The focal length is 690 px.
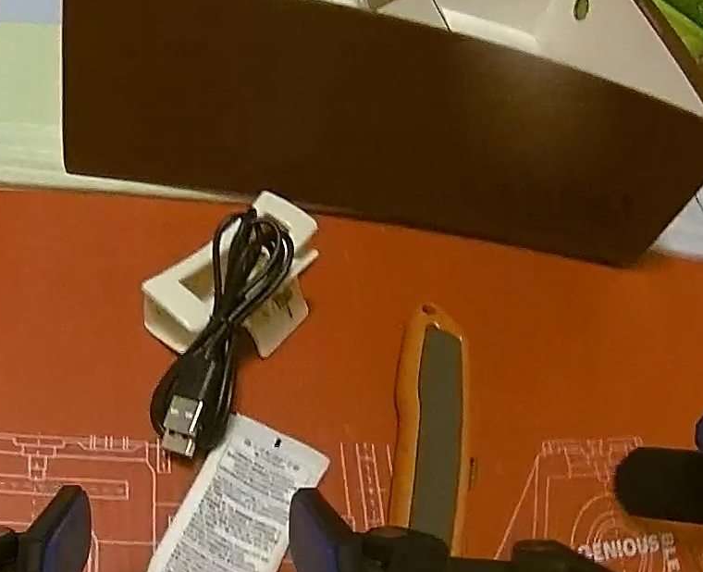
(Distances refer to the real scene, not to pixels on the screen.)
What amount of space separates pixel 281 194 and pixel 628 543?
0.807ft

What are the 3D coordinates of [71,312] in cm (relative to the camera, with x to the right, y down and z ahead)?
(-11.9, 1.1, 27.9)

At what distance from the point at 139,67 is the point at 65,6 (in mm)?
42

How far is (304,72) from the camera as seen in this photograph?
28.4cm

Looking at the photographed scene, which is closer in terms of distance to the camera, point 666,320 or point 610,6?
point 666,320

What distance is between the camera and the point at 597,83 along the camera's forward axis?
0.973 ft

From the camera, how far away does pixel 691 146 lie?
13.06 inches

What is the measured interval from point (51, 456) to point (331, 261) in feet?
0.544

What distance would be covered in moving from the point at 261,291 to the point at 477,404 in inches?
4.82

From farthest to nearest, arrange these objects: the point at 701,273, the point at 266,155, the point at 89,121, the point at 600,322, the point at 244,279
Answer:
the point at 701,273, the point at 600,322, the point at 266,155, the point at 89,121, the point at 244,279

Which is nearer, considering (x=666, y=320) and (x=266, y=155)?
(x=266, y=155)

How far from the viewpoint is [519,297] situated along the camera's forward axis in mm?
372

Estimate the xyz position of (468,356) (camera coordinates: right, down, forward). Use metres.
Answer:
(0.054, 0.031, 0.313)

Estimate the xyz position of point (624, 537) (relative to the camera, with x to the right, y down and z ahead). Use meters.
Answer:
(0.139, 0.117, 0.304)

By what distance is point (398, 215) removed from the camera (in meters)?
0.367

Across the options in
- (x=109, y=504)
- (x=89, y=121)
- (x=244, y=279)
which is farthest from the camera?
(x=89, y=121)

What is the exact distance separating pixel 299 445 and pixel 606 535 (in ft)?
0.518

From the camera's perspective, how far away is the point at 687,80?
14.62 inches

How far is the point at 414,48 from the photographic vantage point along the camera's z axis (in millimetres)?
277

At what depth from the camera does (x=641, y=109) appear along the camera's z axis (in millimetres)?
311

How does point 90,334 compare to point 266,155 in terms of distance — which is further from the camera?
point 266,155

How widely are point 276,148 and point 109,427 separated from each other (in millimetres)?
149

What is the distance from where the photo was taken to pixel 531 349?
0.353 m
